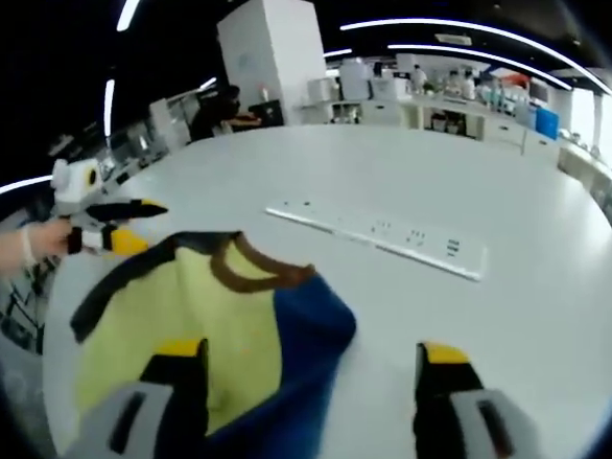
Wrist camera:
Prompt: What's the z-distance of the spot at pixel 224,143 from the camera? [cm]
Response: Approximately 95.3 cm.

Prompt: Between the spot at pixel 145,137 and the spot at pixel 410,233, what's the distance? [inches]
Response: Approximately 233.4 in.

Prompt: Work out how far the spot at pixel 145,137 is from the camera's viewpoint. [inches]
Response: Approximately 155.4 in.

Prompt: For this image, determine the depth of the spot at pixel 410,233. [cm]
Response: Approximately 23.1 cm.

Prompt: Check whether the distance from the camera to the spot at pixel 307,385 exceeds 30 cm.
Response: No.

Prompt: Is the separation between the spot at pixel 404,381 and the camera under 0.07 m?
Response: No.

